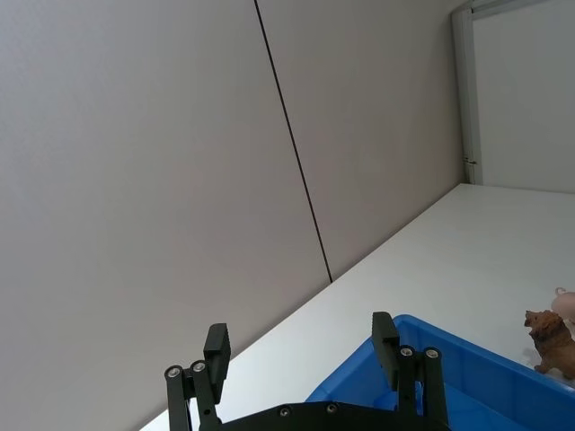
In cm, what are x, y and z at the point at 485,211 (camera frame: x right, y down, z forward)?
(37.4, 0.2, 66.9)

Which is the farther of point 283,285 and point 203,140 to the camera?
point 283,285

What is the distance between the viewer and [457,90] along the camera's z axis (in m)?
0.732

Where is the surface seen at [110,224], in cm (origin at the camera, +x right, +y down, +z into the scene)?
(-18.8, 1.5, 36.9)

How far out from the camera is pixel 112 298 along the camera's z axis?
38.0 cm

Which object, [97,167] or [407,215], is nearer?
[97,167]

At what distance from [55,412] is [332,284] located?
392mm

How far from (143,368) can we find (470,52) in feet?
2.461

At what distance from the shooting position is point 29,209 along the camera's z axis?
1.062 ft

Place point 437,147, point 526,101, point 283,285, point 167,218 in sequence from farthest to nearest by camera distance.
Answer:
point 437,147, point 526,101, point 283,285, point 167,218

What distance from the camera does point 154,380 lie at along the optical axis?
0.421 metres

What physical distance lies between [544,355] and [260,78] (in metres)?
0.433

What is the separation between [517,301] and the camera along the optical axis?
17.61 inches

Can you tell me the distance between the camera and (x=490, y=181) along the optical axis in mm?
745

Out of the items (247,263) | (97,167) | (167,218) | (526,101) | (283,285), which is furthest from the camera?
(526,101)

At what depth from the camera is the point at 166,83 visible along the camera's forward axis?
0.386 meters

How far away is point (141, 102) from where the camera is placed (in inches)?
14.66

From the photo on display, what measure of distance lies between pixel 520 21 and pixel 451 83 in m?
0.154

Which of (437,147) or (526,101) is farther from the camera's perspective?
(437,147)

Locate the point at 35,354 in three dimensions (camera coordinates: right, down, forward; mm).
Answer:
(-247, 140, 342)

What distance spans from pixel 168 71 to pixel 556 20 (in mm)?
592

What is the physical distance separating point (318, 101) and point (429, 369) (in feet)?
1.448

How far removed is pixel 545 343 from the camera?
327 mm
